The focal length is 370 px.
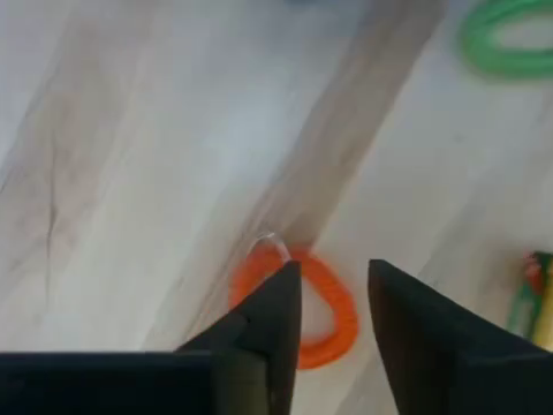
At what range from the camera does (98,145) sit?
0.520ft

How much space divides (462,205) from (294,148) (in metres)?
0.071

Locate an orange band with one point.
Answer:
(308, 311)

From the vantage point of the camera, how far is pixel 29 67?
15.9cm

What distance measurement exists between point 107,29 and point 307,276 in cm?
12.7

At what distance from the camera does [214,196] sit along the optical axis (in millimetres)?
155

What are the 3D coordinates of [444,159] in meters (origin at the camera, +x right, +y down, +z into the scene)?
(0.066, -0.019, 0.142)

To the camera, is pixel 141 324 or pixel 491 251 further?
pixel 141 324

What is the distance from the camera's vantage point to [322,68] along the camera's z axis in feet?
0.474

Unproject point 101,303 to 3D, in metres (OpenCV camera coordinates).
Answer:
(-0.075, 0.041, 0.165)

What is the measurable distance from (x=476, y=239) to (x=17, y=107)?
0.195m

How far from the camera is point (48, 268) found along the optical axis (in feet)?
0.546

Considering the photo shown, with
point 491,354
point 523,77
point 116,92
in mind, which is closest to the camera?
point 491,354

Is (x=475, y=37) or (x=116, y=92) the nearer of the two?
(x=475, y=37)

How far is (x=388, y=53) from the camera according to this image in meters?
0.141

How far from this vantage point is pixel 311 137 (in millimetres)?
148

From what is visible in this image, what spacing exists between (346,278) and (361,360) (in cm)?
3.6

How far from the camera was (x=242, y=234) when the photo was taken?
155 mm
